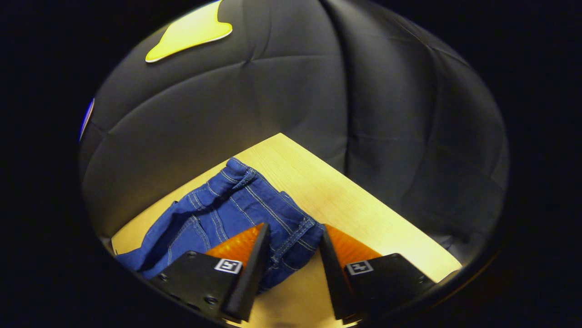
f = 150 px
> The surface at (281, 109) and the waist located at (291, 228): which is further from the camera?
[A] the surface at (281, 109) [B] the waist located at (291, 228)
A
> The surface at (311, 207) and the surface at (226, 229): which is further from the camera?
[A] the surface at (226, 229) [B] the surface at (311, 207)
B
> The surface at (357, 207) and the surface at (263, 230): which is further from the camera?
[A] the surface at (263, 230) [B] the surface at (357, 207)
B
